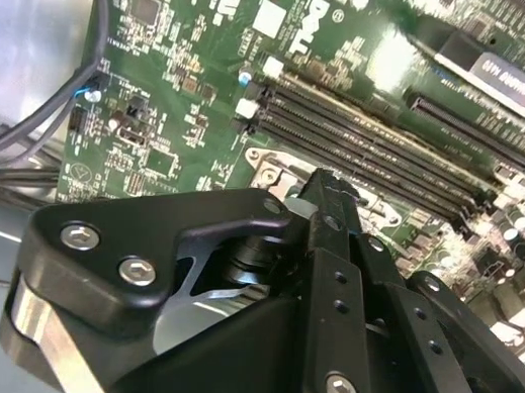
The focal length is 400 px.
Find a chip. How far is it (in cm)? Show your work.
Position in the image: (146, 7)
Edge pixels: (131, 3), (157, 15)
Size in the image = sqrt((157 - 131)**2 + (15 - 3)**2) = 29 px
Physical size ~ 1.3 cm
Distance from the camera = focal length * physical size / size in the image = 400 * 1.3 / 29 = 17.9 cm
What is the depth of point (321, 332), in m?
0.072
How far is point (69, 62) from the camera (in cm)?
21.0
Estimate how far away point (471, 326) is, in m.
0.104
